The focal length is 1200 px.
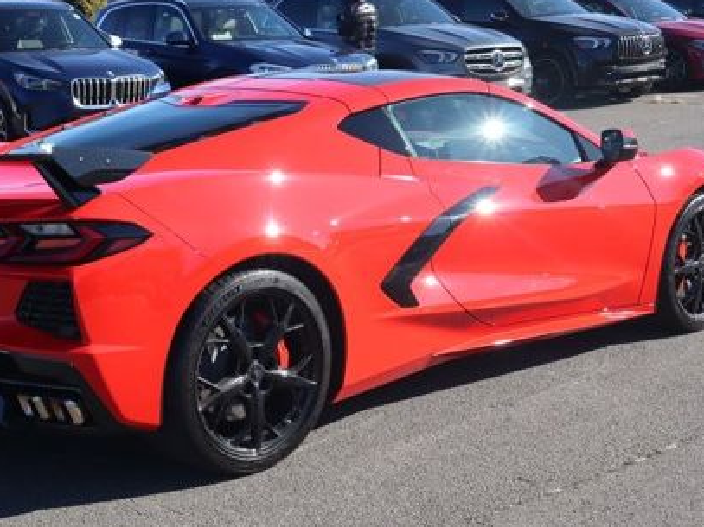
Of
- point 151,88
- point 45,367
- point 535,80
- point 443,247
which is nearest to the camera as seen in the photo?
point 45,367

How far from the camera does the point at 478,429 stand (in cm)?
471

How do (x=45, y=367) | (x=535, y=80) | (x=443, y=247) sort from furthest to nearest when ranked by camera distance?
(x=535, y=80), (x=443, y=247), (x=45, y=367)

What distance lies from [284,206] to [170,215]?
48 cm

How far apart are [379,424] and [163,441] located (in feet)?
3.38

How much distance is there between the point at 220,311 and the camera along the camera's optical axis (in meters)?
4.09

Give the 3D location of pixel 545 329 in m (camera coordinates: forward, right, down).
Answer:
(5.34, 0.85, 0.29)

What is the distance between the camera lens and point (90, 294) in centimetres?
381

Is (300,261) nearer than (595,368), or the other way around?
(300,261)

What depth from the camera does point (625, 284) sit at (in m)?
5.67

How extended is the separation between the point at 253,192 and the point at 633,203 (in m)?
2.16

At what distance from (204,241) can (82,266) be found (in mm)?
444

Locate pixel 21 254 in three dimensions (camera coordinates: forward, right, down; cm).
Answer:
(387, -108, -3)

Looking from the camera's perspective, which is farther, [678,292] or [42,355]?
[678,292]

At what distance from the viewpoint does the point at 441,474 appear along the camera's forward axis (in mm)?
4260

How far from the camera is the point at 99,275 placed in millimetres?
3828

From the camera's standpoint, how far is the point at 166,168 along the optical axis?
430 cm

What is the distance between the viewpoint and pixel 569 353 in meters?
5.73

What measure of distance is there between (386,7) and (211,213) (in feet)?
43.6

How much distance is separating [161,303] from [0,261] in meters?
0.54

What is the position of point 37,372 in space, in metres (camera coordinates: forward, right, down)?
(3.83, -1.02, 0.35)

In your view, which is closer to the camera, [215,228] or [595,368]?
[215,228]

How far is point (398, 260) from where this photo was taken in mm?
4686
